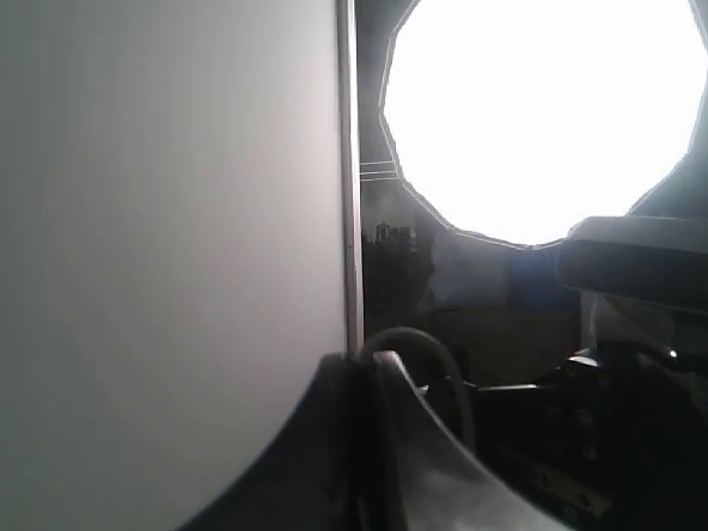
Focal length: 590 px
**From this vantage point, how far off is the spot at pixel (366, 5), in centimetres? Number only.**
284.1

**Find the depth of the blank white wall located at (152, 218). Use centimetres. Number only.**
77.1

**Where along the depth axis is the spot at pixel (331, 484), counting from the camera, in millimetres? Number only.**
74

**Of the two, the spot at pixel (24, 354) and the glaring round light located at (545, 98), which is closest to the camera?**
spot at pixel (24, 354)

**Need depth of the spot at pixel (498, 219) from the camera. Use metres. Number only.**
1.680

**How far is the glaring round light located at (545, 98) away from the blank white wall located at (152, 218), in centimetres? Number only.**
107.9

